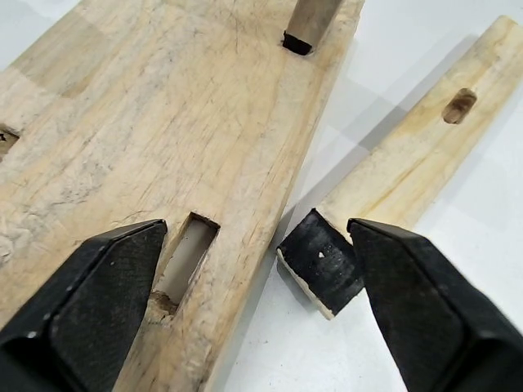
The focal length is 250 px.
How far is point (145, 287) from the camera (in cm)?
8.0
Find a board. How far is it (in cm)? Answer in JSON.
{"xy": [391, 188], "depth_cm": 10.9}
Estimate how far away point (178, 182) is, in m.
0.108
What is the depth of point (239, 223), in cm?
10.3
